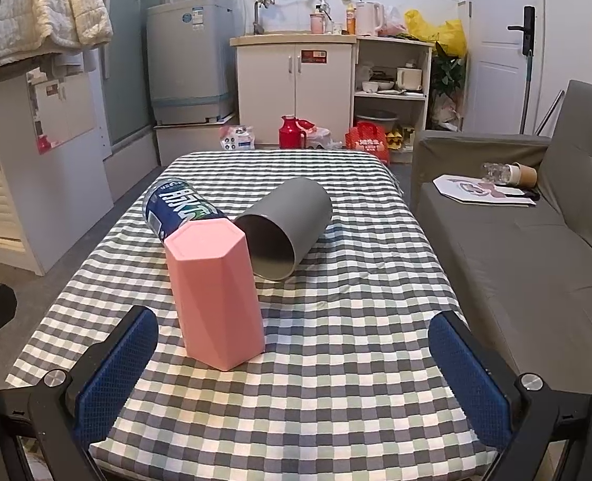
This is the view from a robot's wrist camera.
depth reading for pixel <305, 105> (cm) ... 184
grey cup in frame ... Yes.
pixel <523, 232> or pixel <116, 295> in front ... pixel <116, 295>
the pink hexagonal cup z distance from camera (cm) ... 19
